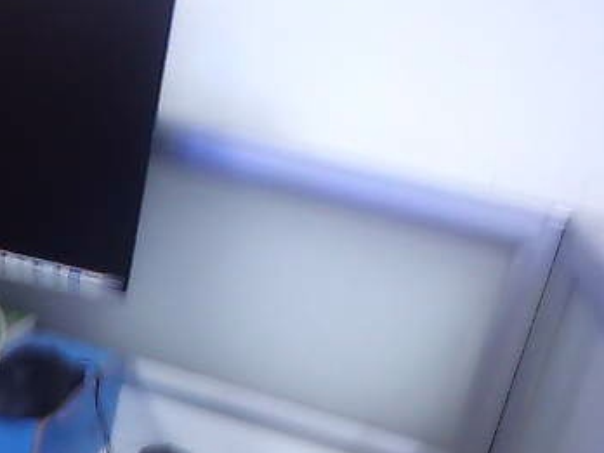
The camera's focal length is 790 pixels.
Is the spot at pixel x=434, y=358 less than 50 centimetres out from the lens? No
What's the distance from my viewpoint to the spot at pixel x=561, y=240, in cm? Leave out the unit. 76.6
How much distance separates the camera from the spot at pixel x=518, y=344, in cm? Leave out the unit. 79.6
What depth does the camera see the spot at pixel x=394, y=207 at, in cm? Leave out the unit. 79.5
